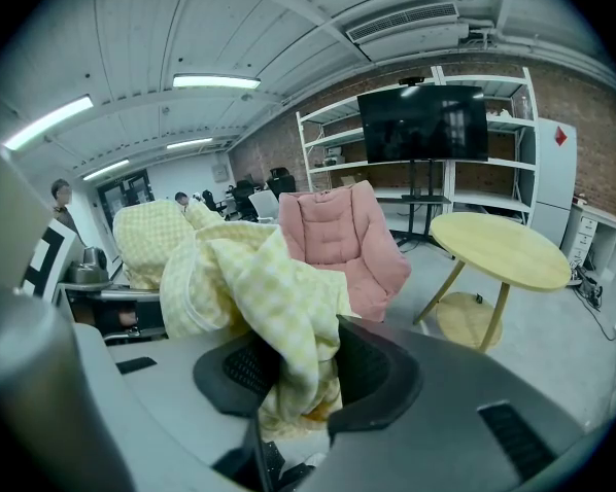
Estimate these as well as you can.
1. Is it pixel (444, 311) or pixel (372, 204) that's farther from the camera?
Pixel (372, 204).
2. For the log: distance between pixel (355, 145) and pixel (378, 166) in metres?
0.54 m.
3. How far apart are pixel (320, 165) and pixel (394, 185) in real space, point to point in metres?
1.22 m.
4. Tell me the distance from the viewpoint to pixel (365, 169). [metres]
2.36 m.
